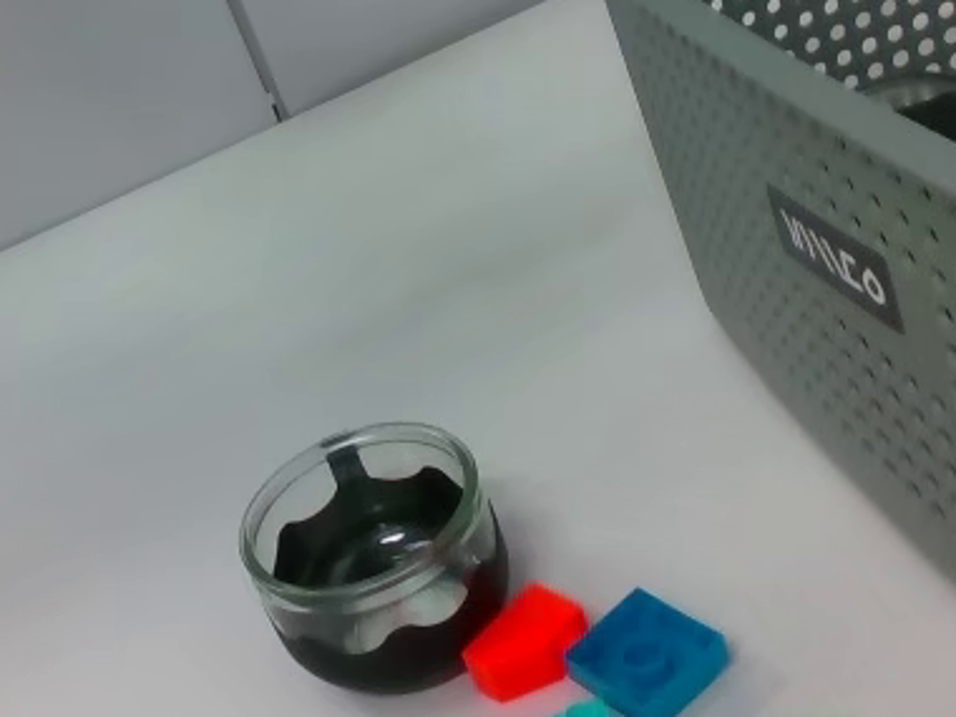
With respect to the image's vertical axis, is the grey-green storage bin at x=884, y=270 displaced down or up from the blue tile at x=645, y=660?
up

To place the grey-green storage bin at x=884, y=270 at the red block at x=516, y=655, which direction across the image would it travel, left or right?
left

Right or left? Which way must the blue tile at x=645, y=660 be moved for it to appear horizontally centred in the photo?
left

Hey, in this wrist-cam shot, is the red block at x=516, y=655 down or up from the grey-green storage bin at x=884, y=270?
down

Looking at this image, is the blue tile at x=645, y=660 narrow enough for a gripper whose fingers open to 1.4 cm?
no

